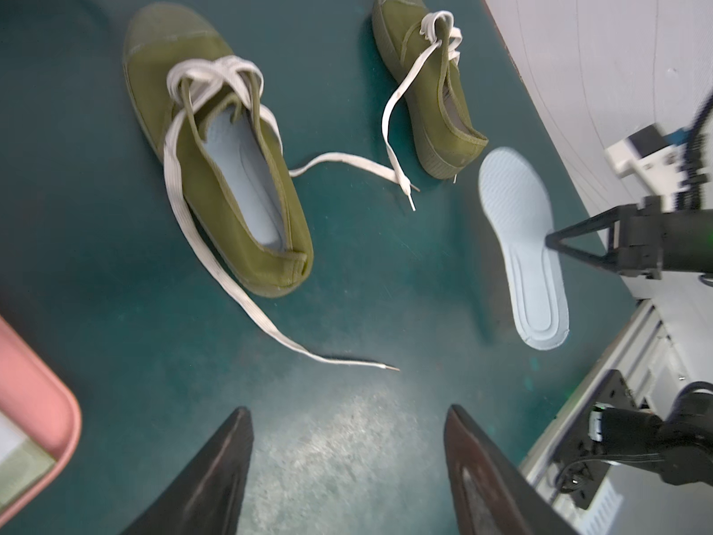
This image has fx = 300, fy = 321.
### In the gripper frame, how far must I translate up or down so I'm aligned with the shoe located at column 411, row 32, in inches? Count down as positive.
-6.1

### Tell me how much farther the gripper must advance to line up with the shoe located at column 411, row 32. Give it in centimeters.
38.3

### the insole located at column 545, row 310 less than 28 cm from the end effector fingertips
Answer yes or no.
no

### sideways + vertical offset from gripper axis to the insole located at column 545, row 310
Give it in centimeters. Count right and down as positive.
+26.8, +15.2

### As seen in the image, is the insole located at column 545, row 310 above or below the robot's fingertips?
above

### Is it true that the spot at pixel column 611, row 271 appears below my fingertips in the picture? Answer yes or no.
no

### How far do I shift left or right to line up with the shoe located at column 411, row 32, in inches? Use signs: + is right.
+3.1

